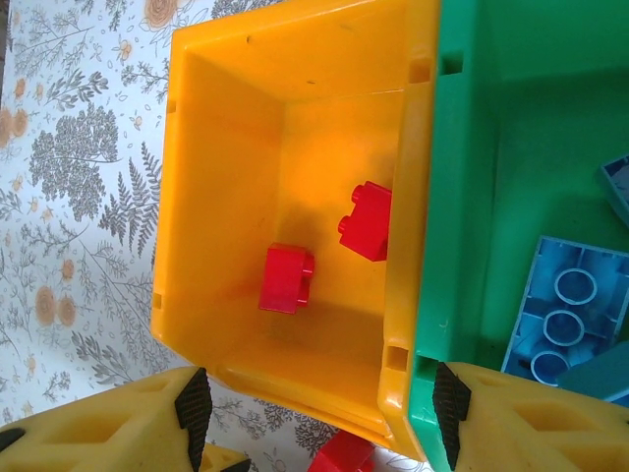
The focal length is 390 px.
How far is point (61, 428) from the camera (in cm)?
6.3
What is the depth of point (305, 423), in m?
0.225
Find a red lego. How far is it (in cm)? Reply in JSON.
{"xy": [364, 230], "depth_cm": 17.5}
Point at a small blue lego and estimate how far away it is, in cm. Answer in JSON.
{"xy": [575, 300], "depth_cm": 14.0}
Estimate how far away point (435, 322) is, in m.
0.111
